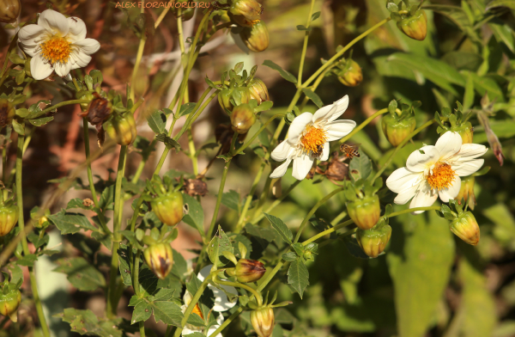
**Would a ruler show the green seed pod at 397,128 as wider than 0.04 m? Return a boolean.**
False

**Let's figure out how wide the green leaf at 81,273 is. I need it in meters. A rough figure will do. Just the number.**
0.02

